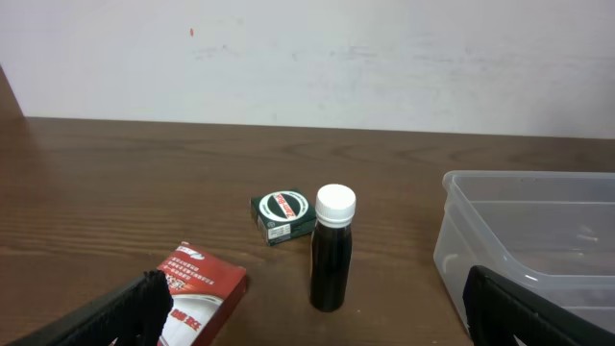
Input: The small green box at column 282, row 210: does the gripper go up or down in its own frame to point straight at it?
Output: Down
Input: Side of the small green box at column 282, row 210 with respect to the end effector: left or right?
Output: Left
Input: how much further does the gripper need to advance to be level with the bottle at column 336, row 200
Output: Approximately 0.127 m
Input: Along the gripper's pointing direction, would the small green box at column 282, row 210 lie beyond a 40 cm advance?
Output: Nope
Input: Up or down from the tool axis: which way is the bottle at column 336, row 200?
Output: Down
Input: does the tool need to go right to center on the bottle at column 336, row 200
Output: Yep
